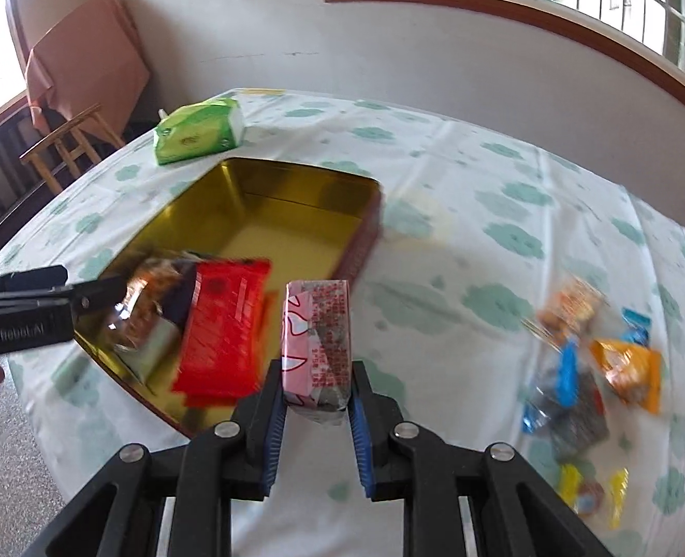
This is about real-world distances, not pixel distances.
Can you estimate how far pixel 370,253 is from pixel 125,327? 20.6 centimetres
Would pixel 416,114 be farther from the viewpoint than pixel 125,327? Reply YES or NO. YES
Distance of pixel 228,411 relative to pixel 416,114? 53.1 centimetres
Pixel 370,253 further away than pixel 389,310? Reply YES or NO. YES
